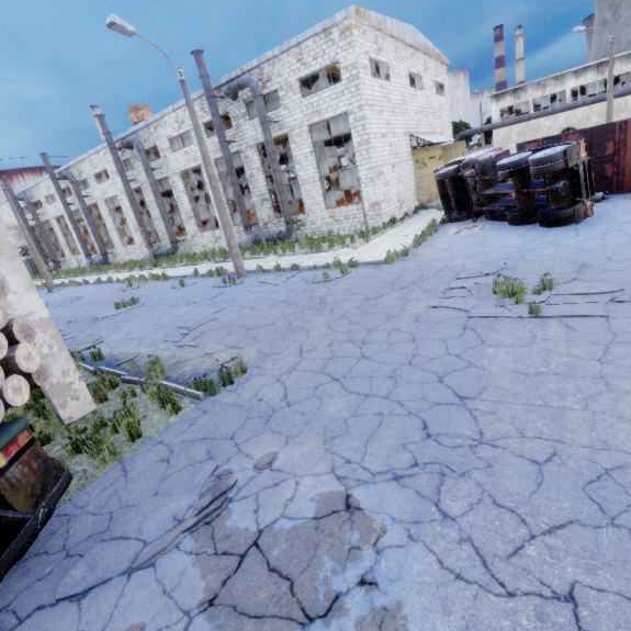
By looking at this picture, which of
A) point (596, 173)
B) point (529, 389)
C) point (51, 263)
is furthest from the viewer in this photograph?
point (51, 263)

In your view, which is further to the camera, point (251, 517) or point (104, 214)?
point (104, 214)

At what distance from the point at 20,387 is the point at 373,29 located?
24.2 metres

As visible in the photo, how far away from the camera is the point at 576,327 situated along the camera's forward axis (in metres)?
6.14

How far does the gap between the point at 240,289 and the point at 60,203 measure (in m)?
40.9

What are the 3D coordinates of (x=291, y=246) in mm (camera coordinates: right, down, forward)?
(-1435, -4205, 21163)

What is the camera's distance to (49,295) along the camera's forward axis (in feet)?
89.8

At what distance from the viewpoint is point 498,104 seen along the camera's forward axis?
1878 inches

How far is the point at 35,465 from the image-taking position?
4.31 metres

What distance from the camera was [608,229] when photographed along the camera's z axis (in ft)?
36.2

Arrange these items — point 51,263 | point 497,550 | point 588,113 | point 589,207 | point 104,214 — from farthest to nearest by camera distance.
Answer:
1. point 51,263
2. point 588,113
3. point 104,214
4. point 589,207
5. point 497,550

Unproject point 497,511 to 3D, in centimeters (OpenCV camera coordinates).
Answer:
(178, 191, 344)

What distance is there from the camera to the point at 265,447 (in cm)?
515

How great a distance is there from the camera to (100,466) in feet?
18.5

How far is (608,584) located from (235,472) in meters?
3.94

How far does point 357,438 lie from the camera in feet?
15.9

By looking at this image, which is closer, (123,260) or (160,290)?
(160,290)

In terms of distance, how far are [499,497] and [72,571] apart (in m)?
4.56

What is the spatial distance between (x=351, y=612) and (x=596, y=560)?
6.72 feet

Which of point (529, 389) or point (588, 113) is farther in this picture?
point (588, 113)

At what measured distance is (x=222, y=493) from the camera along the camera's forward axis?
4.44m

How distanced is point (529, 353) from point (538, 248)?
6.81 meters

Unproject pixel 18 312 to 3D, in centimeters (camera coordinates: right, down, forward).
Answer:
(-536, -7, 650)
